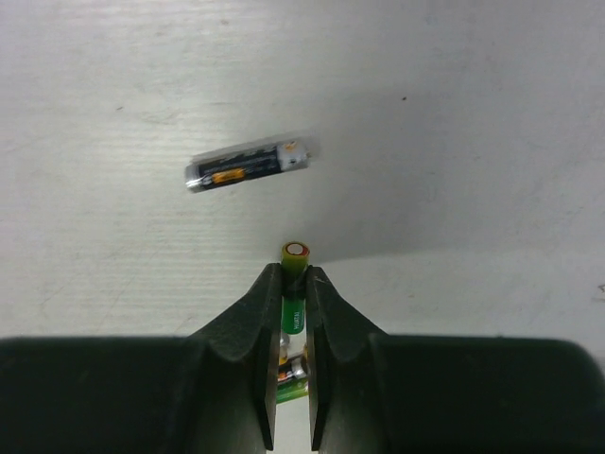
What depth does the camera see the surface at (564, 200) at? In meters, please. ~0.143 m
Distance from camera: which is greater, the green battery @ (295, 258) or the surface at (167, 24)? the green battery @ (295, 258)
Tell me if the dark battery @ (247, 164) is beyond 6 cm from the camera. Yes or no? yes
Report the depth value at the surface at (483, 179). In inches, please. ~5.4 in
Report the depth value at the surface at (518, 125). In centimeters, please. ~12.6 cm
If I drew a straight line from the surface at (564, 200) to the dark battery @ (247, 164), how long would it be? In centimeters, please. ~12.2 cm
